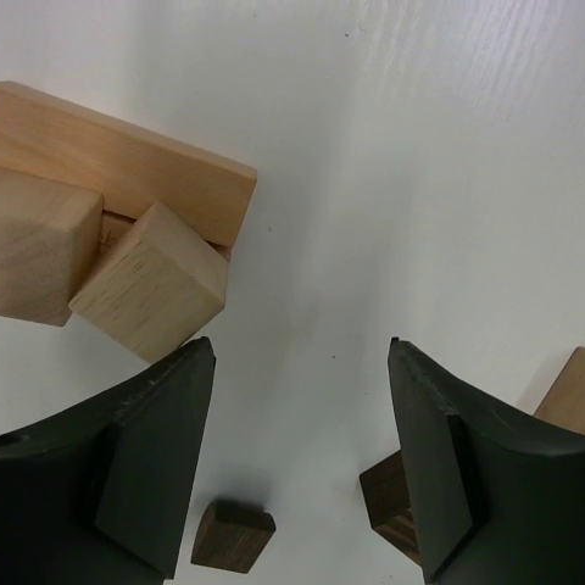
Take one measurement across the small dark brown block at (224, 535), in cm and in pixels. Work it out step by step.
Actual size ≈ 3.2 cm
Endpoints: (197, 529), (265, 545)
Size in the image = √((265 - 197)² + (545 - 529)²) = 70 px
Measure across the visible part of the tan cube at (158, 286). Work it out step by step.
Actual size ≈ 3.7 cm
Endpoints: (113, 336), (202, 239)
Size in the image = √((202 - 113)² + (336 - 239)²) = 132 px
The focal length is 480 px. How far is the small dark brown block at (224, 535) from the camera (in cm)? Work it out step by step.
Distance = focal length × actual size / size in the image = 480 × 3.2 / 70 = 21.9 cm
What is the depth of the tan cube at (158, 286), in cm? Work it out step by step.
Distance = focal length × actual size / size in the image = 480 × 3.7 / 132 = 13.5 cm
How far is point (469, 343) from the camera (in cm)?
20.2
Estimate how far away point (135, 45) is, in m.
0.135
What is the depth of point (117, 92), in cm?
14.0
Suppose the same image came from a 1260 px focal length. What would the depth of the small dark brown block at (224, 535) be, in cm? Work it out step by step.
Distance = focal length × actual size / size in the image = 1260 × 3.2 / 70 = 57.6 cm
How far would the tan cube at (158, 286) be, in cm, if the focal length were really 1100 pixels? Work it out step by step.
Distance = focal length × actual size / size in the image = 1100 × 3.7 / 132 = 30.8 cm
